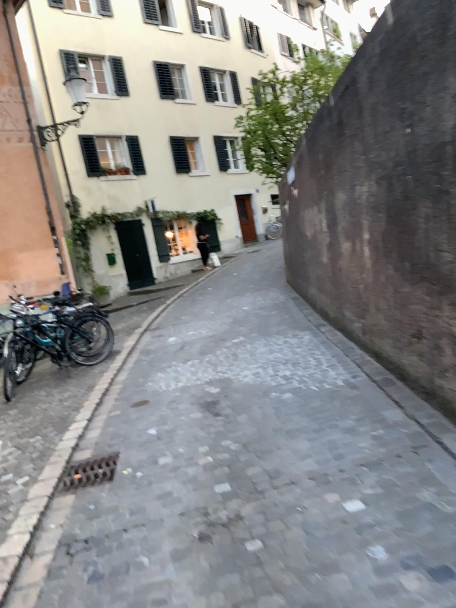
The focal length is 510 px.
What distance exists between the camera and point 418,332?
3.52 meters

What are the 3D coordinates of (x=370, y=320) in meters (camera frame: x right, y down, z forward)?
(1.32, 0.21, 4.65)

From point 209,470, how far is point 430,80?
2.67m

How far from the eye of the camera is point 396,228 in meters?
3.75

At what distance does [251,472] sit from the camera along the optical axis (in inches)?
119

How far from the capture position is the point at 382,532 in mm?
2225

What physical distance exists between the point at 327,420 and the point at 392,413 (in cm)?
43

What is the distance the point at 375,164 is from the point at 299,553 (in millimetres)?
3030

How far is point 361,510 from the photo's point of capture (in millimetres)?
2408

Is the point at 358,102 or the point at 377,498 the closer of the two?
the point at 377,498

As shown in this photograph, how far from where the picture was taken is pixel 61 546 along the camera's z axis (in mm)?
2646

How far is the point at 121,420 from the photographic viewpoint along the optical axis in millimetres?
4422

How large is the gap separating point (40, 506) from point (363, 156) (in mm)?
3682

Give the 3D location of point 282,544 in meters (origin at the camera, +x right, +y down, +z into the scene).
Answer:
(0.25, 1.12, 2.30)

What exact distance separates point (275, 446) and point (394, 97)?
8.27 ft

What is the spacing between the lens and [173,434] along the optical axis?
3850 mm

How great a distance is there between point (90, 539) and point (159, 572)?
0.55 meters

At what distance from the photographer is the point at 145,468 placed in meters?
3.39

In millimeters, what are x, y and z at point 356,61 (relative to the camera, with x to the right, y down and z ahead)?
(1138, -2072, 4441)
